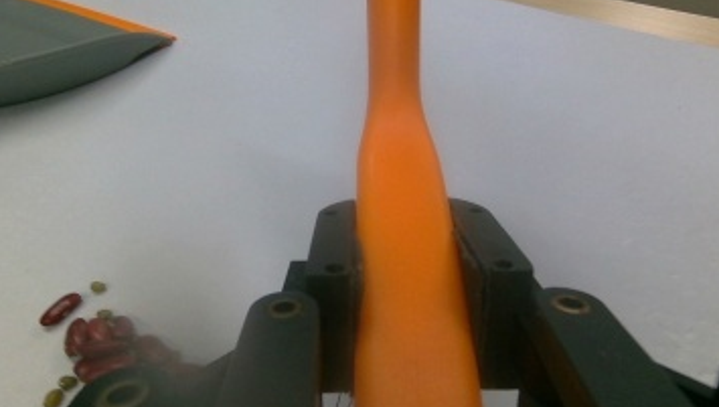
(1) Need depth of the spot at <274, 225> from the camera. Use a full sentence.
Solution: The image puts the spot at <274, 225> at a depth of 188 mm.
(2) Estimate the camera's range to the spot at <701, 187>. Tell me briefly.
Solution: The spot at <701, 187> is at a depth of 204 mm.
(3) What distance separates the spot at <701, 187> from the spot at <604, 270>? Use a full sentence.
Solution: The 3D distance between the spot at <701, 187> and the spot at <604, 270> comes to 77 mm.
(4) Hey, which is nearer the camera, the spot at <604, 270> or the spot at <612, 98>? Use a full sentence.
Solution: Between the spot at <604, 270> and the spot at <612, 98>, the one closer to the camera is the spot at <604, 270>.
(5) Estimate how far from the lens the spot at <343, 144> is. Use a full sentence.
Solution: Measured from the camera, the spot at <343, 144> is 223 mm away.
